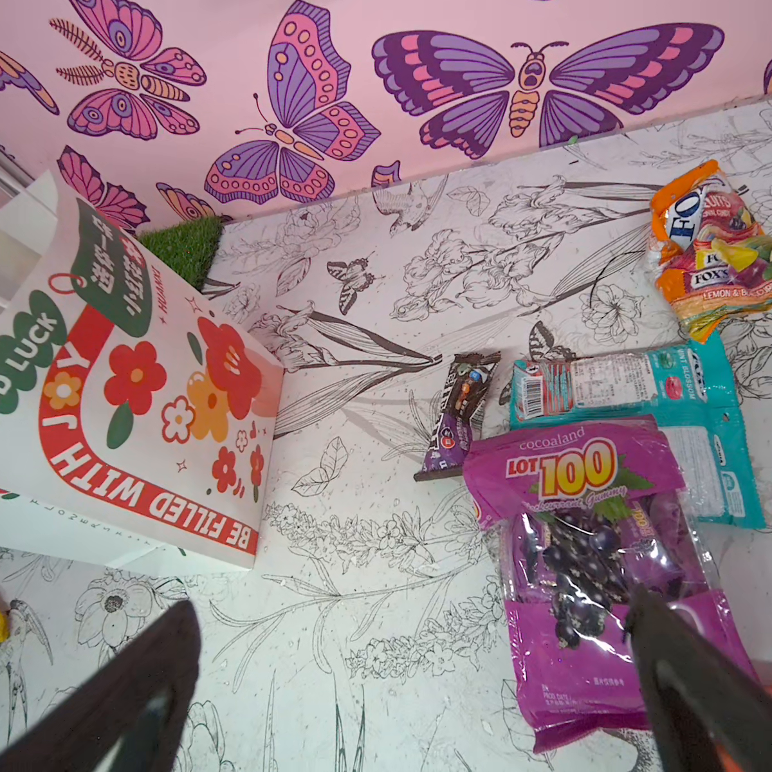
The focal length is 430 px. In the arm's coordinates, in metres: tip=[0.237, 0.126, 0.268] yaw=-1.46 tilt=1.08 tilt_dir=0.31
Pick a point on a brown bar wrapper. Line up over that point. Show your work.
Brown bar wrapper: pixel (458, 413)
Where the gripper would land: (537, 664)
Gap right in the picture: about -0.044 m
Gap up in the picture: about 0.176 m
Picture right, in the arm's axes = (cos(yaw), sin(yaw)) = (cos(-1.46), sin(-1.46)) = (0.111, -0.994)
Picture up, in the arm's axes = (-sin(yaw), cos(yaw)) = (0.994, 0.111)
Move = gap right * picture right + gap up * picture up = -0.044 * (0.111, -0.994) + 0.176 * (0.994, 0.111) = (0.170, 0.063) m
Target = tip + move = (0.237, 0.126) + (0.170, 0.063) = (0.407, 0.189) m
Length of the move = sqrt(0.170^2 + 0.063^2) = 0.181 m
Already lined up (within 0.02 m)? 0.181 >= 0.02, so no
